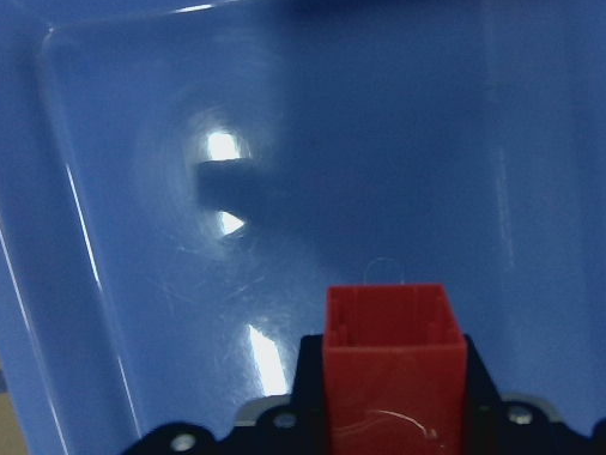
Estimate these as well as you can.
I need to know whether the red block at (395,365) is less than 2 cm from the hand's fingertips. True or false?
False.
